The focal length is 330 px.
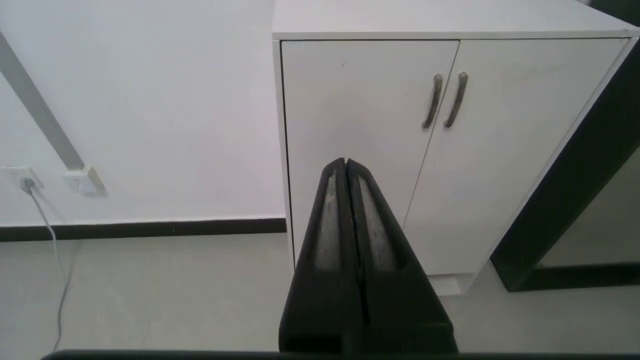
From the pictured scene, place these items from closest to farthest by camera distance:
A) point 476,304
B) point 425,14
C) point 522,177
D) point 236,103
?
point 425,14 → point 522,177 → point 236,103 → point 476,304

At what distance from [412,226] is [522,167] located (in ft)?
0.80

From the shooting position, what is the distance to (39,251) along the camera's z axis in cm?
106.1

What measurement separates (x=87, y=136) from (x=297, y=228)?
603mm

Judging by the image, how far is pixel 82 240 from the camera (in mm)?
1093

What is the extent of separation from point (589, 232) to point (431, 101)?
630 millimetres

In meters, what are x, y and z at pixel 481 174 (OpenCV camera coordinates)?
(0.312, -0.018, 0.628)

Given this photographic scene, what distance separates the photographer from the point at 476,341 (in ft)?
3.00

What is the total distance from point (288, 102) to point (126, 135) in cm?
57.4

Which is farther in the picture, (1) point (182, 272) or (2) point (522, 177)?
(1) point (182, 272)

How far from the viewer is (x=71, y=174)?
877mm

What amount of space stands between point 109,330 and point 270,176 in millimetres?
619

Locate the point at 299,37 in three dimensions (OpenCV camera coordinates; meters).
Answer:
(-0.024, -0.182, 0.409)

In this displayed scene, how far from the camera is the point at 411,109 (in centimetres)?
50.8

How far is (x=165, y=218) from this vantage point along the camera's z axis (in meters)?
1.06

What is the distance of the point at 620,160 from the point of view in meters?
0.63

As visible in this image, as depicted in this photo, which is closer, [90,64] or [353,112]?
[353,112]

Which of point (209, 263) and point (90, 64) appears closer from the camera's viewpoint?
point (90, 64)

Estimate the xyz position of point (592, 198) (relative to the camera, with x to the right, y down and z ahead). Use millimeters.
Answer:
(583, 32, 692)

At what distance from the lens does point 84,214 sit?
40.29 inches

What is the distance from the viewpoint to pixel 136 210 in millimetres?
1027

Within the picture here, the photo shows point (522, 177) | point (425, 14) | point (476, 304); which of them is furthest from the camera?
point (476, 304)

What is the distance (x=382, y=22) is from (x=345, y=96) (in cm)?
10.8
